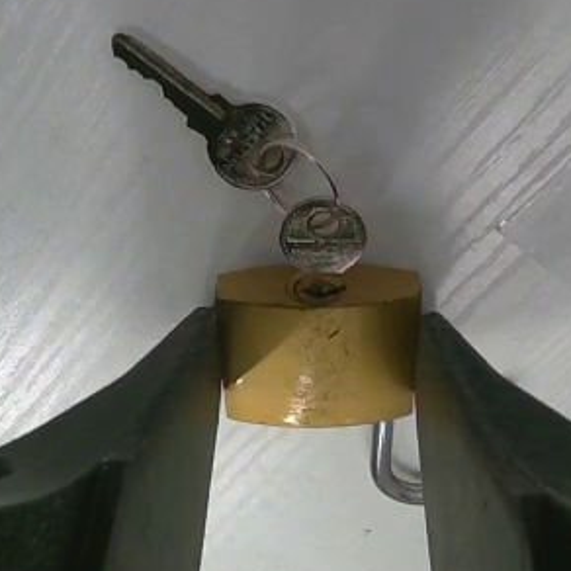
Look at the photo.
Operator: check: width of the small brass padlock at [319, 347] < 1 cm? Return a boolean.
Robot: false
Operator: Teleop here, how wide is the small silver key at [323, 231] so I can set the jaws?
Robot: Roughly 1.5 cm.
